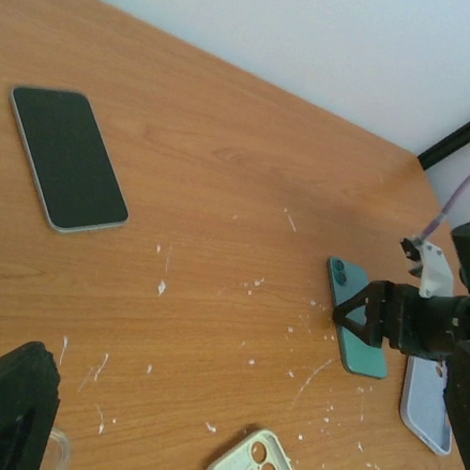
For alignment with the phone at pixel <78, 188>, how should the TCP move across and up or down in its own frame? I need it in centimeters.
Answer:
left by 14.7 centimeters and down by 5.9 centimeters
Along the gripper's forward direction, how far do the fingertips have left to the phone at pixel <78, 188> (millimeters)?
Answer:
approx. 262 millimeters
